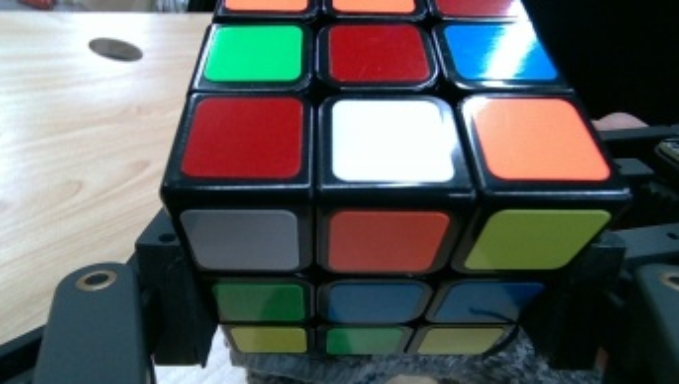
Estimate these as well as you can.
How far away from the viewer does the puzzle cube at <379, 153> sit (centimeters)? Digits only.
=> 6.4
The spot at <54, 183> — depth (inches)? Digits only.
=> 9.7
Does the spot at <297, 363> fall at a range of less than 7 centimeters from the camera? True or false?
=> false
